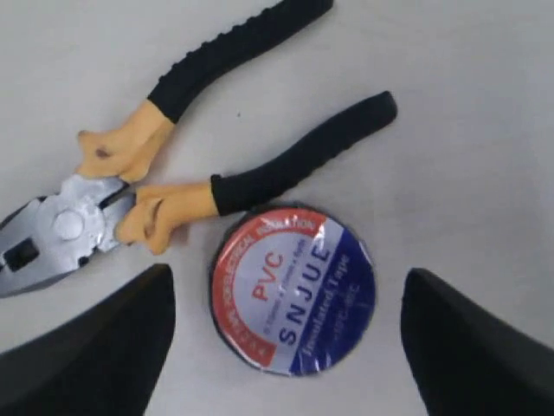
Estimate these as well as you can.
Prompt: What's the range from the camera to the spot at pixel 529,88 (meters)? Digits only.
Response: 0.153

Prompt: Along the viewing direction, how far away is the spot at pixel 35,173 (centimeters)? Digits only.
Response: 15.2

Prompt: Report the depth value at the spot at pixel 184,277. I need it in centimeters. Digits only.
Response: 15.3

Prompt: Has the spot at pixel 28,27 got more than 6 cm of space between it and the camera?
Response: Yes.

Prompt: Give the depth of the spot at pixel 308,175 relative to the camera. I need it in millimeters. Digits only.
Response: 141

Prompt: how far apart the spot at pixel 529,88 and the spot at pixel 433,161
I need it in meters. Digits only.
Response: 0.043

